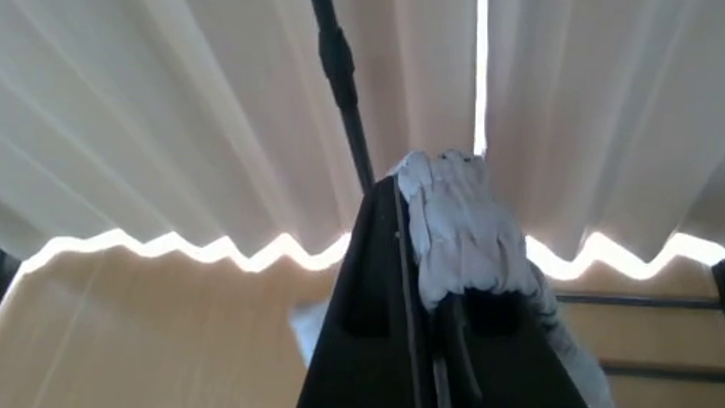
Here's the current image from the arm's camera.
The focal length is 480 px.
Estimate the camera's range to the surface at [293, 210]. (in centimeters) 113.1
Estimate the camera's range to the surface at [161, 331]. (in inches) 51.7
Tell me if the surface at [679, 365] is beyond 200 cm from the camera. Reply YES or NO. NO
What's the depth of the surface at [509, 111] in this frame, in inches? 31.4
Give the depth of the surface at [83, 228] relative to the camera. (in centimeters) 143.2
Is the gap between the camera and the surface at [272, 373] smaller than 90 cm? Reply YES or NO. NO
